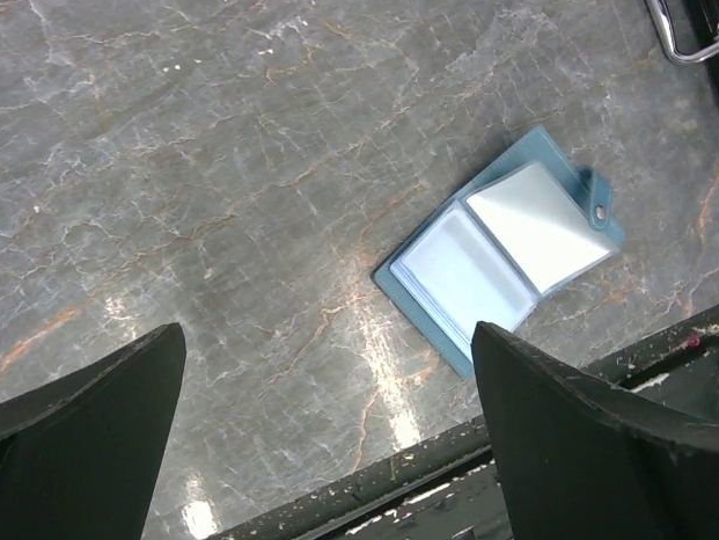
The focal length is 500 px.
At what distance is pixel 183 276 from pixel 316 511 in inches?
7.15

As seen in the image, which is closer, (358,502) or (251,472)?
(251,472)

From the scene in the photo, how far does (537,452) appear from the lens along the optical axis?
10.4 cm

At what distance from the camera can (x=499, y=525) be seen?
37.2 cm

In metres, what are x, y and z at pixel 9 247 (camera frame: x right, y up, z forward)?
(-0.205, 0.013, 0.282)

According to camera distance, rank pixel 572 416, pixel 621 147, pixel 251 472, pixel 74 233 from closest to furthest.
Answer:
pixel 572 416
pixel 74 233
pixel 251 472
pixel 621 147

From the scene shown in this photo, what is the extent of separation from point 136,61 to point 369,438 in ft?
0.944

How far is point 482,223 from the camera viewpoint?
358mm

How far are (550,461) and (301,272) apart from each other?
9.76 inches

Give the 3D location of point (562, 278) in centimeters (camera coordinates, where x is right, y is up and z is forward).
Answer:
(14.5, -0.6, 36.6)

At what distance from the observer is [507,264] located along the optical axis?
14.29 inches

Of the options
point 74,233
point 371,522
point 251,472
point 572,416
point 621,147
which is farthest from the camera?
point 621,147

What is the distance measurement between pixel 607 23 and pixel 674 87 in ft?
0.260

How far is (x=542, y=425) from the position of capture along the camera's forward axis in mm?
102

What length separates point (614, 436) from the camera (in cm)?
7.7

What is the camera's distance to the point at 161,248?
30.6 cm

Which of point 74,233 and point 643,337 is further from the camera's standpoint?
point 643,337

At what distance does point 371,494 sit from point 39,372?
22.9 centimetres

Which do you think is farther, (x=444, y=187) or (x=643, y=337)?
(x=643, y=337)

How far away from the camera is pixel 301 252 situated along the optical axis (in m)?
0.332

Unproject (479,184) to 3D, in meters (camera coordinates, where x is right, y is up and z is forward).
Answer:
(0.085, 0.060, 0.361)

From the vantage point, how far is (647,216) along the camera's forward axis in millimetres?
414

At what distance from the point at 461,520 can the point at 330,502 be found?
99 mm
